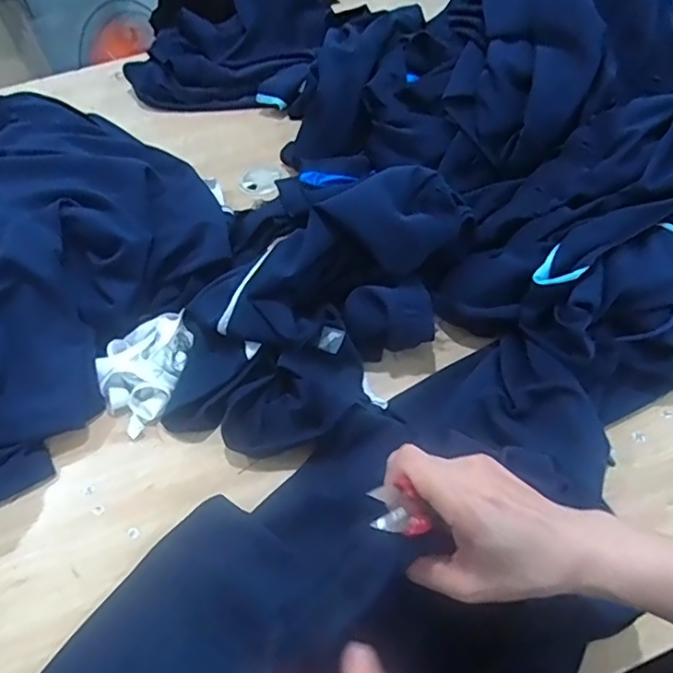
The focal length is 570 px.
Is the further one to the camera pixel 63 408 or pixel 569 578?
pixel 63 408

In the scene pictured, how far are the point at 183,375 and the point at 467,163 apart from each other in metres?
0.40

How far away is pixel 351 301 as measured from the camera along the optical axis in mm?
566

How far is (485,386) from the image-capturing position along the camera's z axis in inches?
21.30

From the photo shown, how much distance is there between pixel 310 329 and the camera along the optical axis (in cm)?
57.0

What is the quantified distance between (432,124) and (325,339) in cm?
29.2

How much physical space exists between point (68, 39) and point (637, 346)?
2231mm

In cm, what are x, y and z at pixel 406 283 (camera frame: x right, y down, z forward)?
(7.2, -5.5, 58.4)

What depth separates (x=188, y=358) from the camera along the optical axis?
1.973ft

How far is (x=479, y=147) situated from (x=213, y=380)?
1.287 feet

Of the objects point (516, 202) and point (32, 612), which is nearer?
point (32, 612)

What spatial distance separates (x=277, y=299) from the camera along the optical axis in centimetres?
57.2

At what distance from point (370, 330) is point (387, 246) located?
0.09 meters

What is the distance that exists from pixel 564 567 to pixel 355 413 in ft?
0.83

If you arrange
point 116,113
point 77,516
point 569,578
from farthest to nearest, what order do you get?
point 116,113, point 77,516, point 569,578

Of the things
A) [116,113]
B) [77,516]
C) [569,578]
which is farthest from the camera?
[116,113]

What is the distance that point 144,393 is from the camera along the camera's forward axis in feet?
1.92

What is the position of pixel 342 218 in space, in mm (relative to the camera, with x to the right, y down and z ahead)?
(6, -115, 551)

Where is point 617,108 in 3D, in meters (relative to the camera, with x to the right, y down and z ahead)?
(0.283, -0.230, 0.570)

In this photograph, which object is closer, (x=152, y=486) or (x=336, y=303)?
(x=152, y=486)

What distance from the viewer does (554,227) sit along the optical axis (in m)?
0.57

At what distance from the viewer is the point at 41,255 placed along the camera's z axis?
0.57 meters

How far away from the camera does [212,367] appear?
23.42 inches
